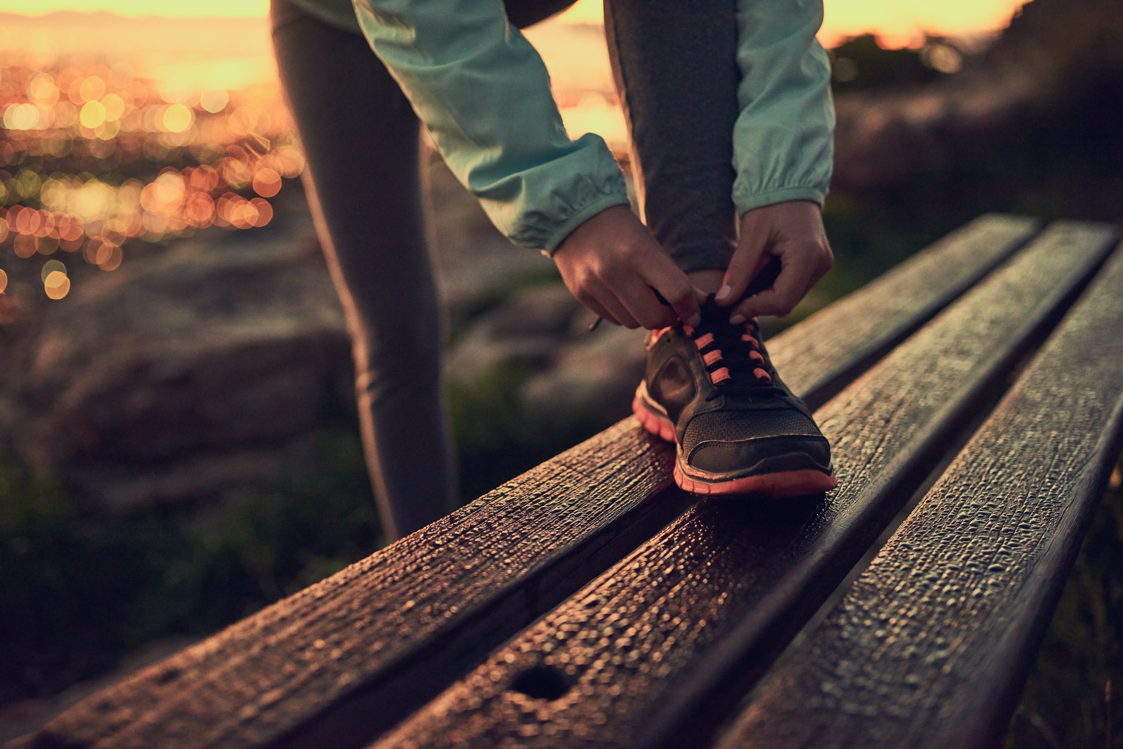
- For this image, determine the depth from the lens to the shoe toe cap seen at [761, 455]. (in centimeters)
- 71.1 cm
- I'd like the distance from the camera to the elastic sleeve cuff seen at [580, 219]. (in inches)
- 29.4 in
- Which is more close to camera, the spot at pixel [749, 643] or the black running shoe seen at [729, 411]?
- The spot at pixel [749, 643]
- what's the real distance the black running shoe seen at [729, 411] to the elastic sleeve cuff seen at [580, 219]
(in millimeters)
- 166 mm
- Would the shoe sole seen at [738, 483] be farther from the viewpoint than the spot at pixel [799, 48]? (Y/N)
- N
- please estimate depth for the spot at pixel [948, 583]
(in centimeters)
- 63.7 cm
